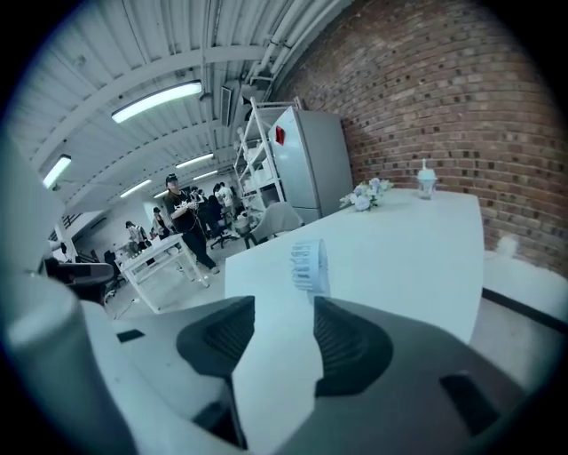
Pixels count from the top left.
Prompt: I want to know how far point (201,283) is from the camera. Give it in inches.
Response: Its depth is about 71.1 inches.

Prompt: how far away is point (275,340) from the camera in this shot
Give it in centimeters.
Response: It's 17.4 centimeters away.

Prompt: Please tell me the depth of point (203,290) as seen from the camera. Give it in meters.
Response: I'd estimate 1.633 meters.

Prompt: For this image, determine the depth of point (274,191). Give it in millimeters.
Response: 2193 millimeters or so.

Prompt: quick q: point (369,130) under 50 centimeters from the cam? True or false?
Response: False.

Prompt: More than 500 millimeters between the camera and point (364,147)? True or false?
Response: True.

